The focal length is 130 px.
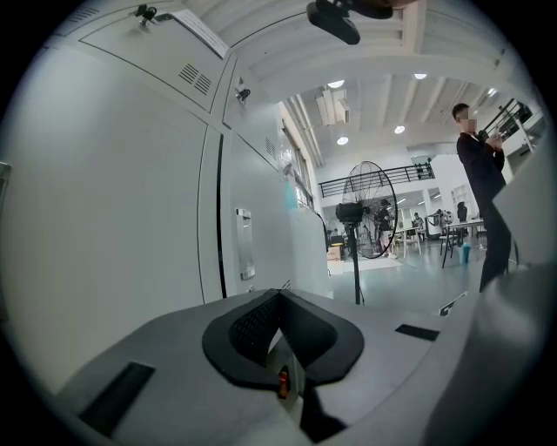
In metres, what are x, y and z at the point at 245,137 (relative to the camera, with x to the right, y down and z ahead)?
(-0.079, -0.206, 0.276)

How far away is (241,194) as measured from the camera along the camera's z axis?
0.22 meters

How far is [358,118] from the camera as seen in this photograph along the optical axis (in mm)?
3568

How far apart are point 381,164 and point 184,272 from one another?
5738 mm

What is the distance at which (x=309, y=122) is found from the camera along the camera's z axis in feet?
12.05

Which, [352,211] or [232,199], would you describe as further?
[352,211]

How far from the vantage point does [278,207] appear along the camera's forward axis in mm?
380

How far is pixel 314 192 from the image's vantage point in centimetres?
517.1

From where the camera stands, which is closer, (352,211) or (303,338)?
(303,338)

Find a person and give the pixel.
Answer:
[483,165]

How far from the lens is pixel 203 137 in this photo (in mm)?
167

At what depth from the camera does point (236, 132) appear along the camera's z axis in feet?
0.80

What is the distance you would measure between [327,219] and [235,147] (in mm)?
5486

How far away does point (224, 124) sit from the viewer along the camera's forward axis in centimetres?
21.2

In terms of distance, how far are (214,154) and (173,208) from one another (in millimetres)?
115

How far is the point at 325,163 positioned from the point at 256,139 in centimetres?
576.4

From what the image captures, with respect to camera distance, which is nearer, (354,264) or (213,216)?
(213,216)

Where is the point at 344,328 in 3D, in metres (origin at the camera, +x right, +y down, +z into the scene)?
(0.032, 0.052, 0.050)
